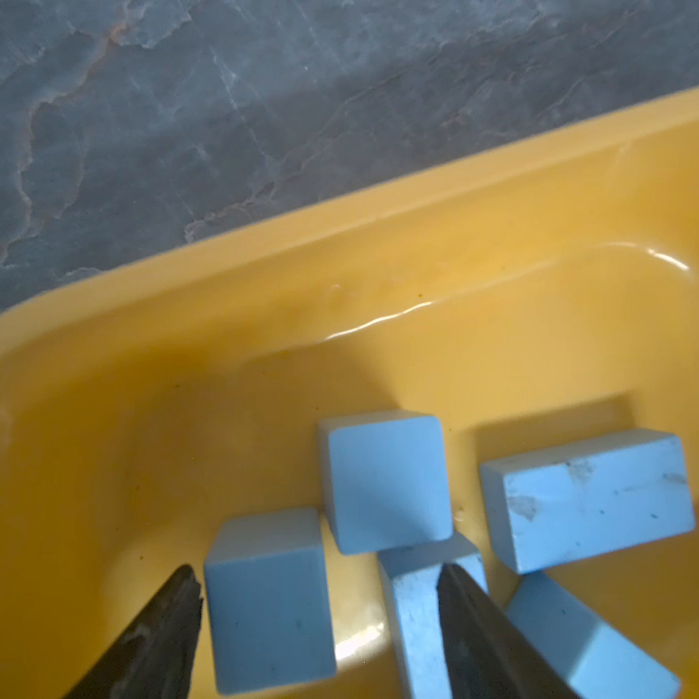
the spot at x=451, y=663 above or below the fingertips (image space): Below
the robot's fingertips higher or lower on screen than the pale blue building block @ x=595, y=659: Higher
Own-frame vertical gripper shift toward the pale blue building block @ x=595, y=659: Down
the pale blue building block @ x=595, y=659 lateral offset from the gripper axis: Right: 2.9 inches
